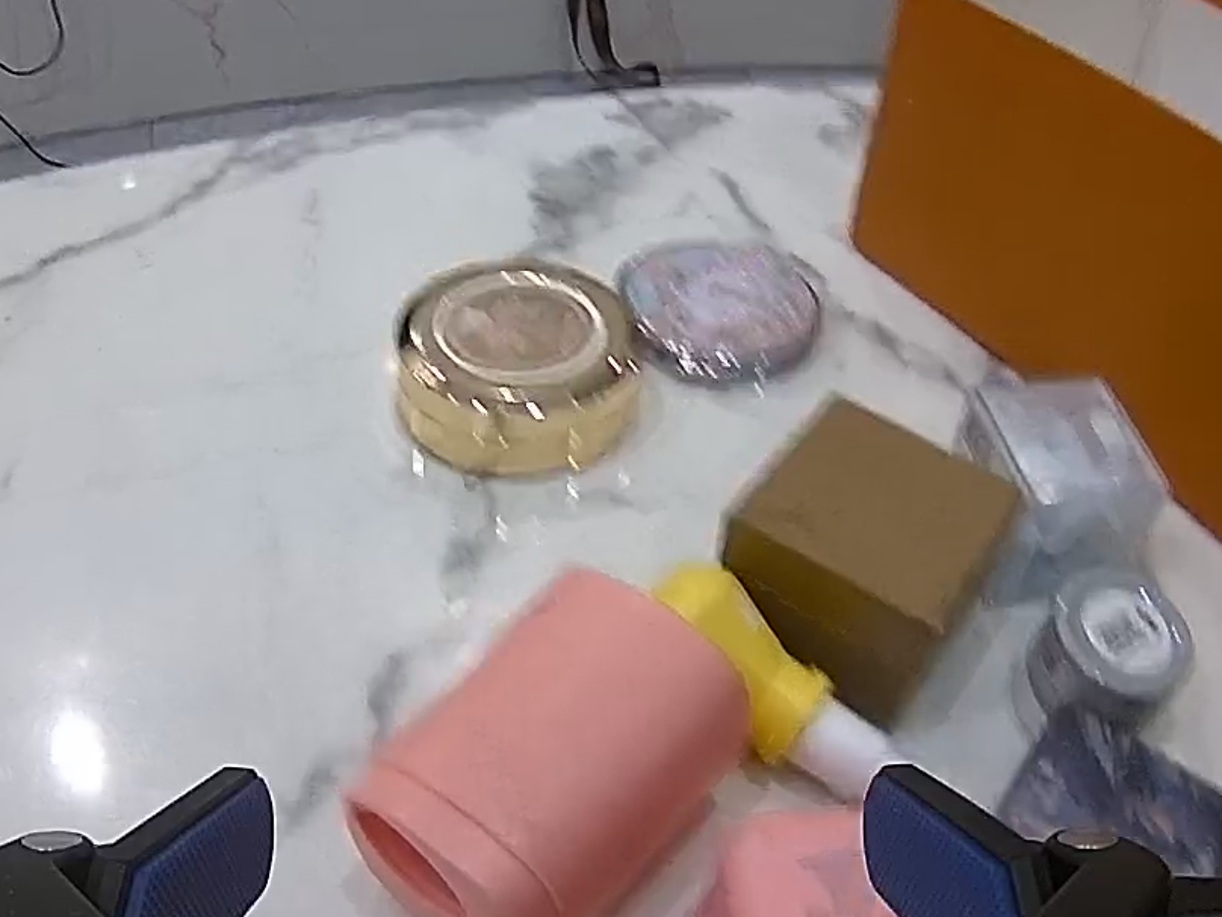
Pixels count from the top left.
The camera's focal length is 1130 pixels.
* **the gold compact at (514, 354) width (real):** 7 centimetres
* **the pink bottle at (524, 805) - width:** 5 centimetres
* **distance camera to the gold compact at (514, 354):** 32 centimetres
